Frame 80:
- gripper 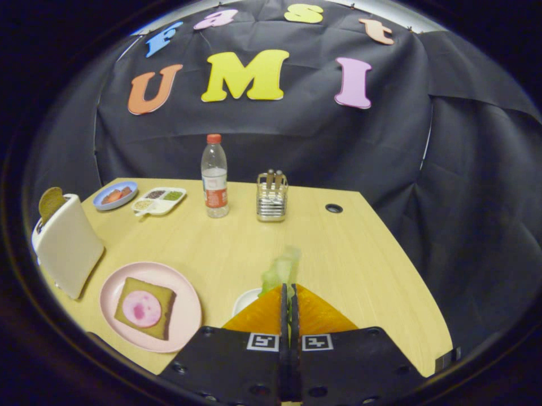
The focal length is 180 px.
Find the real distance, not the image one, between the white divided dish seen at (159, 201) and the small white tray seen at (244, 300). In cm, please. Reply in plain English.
About 44.5 centimetres.
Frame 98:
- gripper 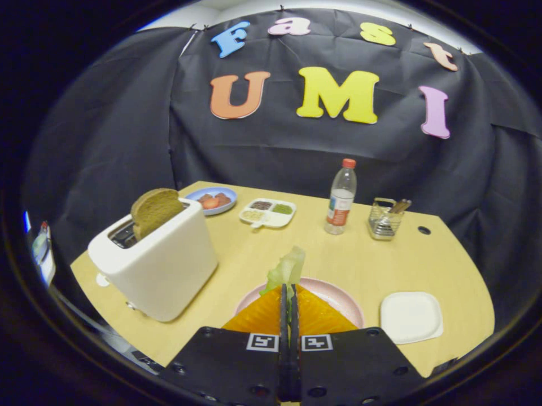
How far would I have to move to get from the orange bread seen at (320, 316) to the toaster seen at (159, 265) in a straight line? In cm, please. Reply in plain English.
~22.4 centimetres
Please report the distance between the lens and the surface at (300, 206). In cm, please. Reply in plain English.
Its depth is about 65.6 centimetres.
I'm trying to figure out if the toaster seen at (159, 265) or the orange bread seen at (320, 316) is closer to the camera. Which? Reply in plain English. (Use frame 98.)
The closer one is the orange bread.
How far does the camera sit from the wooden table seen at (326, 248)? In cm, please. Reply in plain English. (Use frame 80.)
Roughly 38.2 centimetres from the viewpoint.
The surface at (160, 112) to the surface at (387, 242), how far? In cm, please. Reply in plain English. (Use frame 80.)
About 106.8 centimetres, straight-line.
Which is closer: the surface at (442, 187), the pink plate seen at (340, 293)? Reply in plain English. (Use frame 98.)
That would be the pink plate seen at (340, 293).
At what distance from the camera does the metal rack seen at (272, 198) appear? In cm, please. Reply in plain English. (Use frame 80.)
Its depth is about 45.6 centimetres.
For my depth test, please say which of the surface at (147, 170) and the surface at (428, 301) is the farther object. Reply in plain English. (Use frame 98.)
The surface at (147, 170) is the farther one.
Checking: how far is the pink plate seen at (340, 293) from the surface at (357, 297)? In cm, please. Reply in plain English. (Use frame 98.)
approx 5.5 centimetres
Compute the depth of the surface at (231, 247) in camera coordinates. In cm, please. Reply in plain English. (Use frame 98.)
Estimated at 43.5 centimetres.
